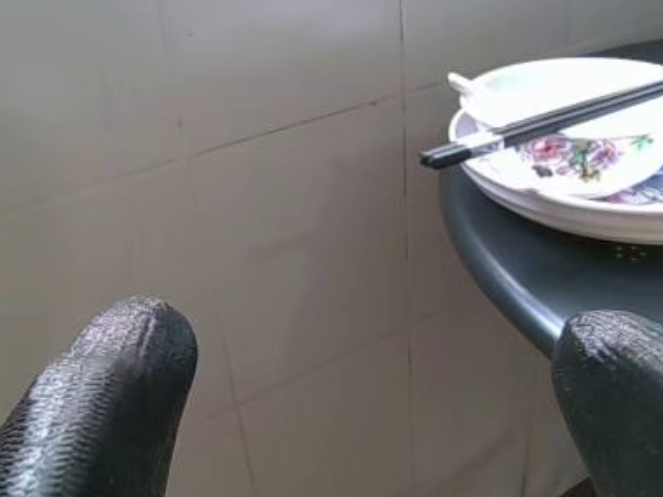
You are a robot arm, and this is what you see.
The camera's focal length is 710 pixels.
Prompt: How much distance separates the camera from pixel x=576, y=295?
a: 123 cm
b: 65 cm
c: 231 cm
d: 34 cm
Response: d

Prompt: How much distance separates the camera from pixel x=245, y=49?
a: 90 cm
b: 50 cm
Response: b

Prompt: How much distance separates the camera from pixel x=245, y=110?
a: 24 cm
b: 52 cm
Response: b

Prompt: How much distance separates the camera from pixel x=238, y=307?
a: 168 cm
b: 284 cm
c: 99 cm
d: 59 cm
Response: d

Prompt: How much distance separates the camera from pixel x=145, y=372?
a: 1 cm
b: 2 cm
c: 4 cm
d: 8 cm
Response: d

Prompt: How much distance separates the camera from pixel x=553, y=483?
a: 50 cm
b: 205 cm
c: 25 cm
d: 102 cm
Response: d

